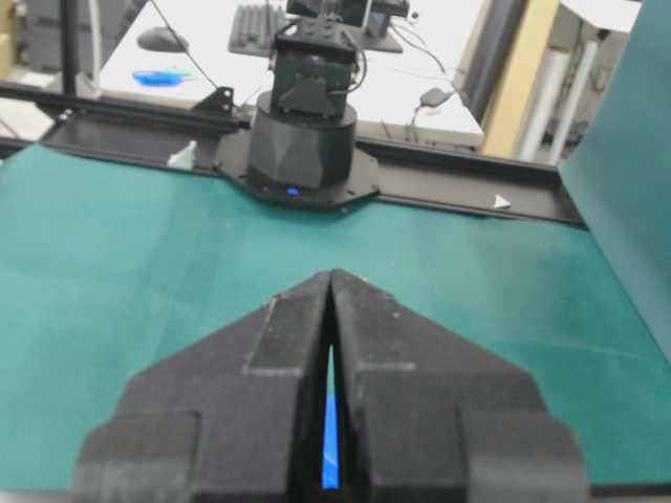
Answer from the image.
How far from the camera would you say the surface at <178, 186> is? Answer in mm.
786 millimeters.
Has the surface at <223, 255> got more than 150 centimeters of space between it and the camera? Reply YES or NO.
NO.
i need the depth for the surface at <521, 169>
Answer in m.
0.964 meters.
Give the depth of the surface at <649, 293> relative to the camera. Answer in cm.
70.8 centimeters.
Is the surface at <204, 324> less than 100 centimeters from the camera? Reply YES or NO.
YES.
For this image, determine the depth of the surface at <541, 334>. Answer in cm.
63.6 centimeters.
